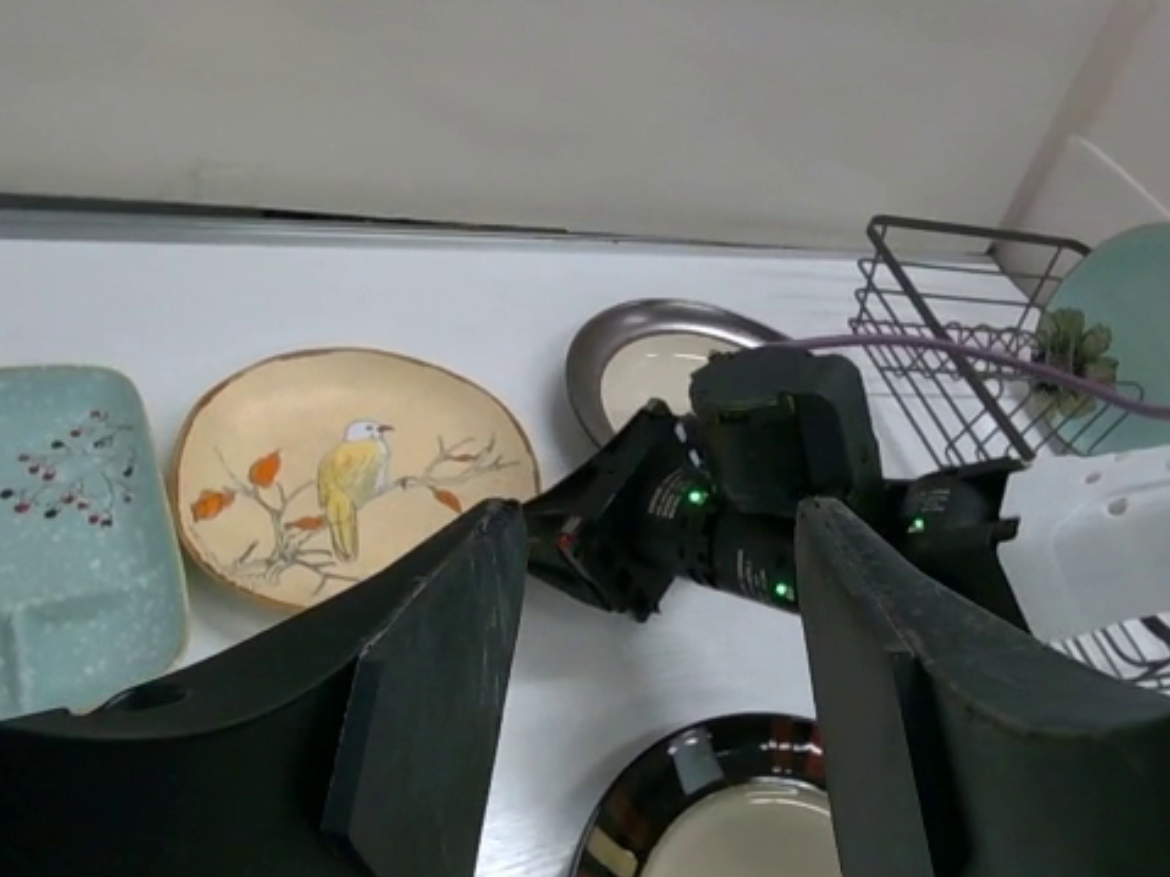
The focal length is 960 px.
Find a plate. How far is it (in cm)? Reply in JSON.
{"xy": [330, 458], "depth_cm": 55.0}
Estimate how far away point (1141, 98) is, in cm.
92.9
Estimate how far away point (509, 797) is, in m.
0.443
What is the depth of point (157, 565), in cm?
46.4
